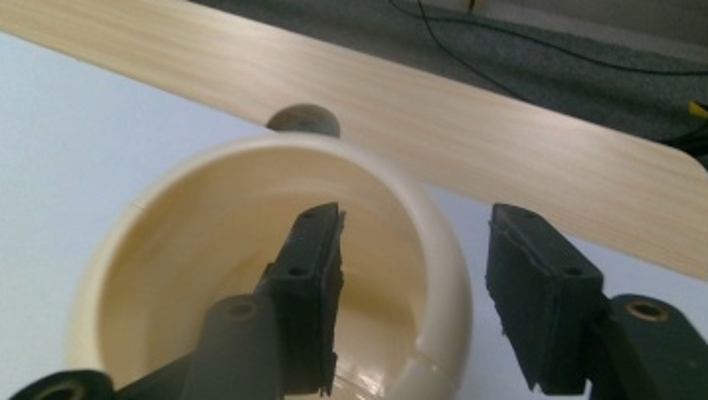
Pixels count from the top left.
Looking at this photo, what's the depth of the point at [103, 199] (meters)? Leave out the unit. 0.236
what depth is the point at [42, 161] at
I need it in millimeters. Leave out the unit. 251
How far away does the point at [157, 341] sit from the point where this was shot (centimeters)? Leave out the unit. 11.6
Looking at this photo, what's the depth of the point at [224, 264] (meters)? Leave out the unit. 0.142
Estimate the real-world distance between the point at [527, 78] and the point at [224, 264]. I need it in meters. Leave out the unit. 1.239
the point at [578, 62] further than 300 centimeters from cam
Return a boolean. false
